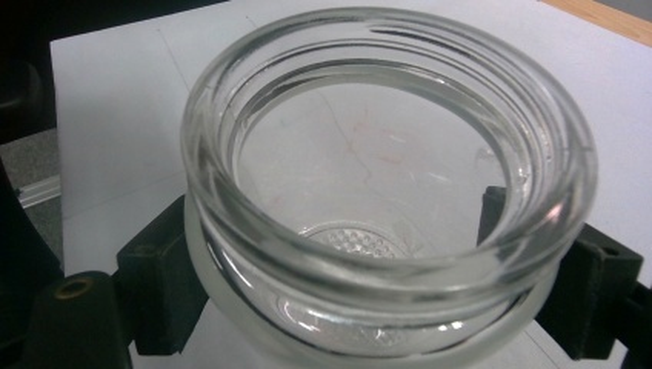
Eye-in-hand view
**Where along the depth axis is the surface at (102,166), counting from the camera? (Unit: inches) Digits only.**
9.5

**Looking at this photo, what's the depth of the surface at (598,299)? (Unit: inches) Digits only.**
2.6

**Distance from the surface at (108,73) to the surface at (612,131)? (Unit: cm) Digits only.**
43.2

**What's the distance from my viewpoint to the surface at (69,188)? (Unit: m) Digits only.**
0.230

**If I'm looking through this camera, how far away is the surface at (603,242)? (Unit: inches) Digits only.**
2.7

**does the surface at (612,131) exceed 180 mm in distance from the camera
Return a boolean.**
True

